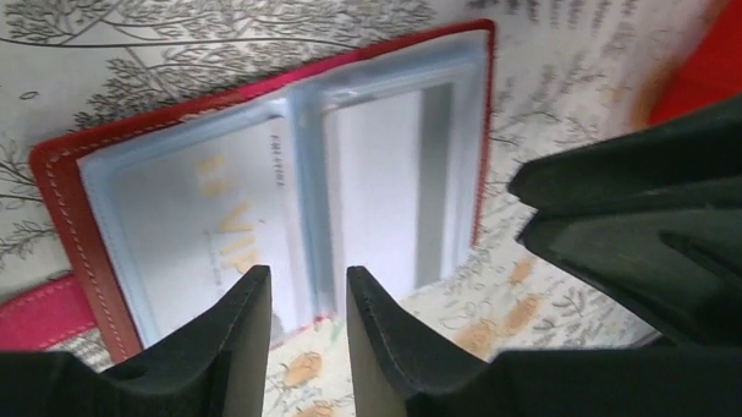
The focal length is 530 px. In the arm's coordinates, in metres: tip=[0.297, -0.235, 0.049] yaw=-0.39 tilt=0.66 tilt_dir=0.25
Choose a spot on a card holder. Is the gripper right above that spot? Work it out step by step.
Card holder: pixel (213, 186)
Going straight down, the gripper lands at: (263, 224)
Error right in the picture ≈ -0.015 m
Error up in the picture ≈ 0.018 m
Picture right, in the arm's axes = (cos(yaw), sin(yaw)) = (cos(-0.39), sin(-0.39)) = (0.925, -0.380)
Picture up, in the arm's axes = (-sin(yaw), cos(yaw)) = (0.380, 0.925)
Move = error right × picture right + error up × picture up = -0.015 × (0.925, -0.380) + 0.018 × (0.380, 0.925) = (-0.007, 0.022) m
Goal = tip + move = (0.297, -0.235) + (-0.007, 0.022) = (0.290, -0.213) m
Length of the move = √((-0.007)² + 0.022²) = 0.023 m
Lined up (within 0.02 m)? 0.023 ≥ 0.02, so no
